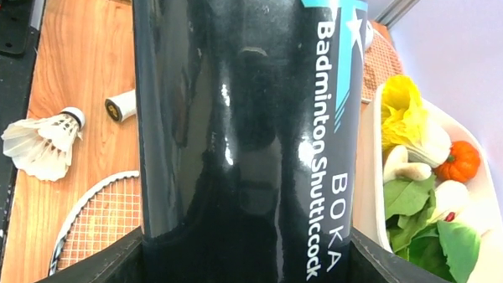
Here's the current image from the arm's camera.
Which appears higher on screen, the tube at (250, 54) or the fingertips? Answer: The tube at (250, 54) is higher in the 2D image.
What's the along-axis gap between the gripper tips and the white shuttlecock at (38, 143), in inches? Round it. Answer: Roughly 7 inches ahead of the tips.
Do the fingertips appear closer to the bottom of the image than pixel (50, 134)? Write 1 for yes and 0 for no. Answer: 1.
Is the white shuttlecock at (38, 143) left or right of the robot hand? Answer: Hmm, left.
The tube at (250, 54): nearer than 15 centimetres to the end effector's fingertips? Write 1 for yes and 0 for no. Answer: 1
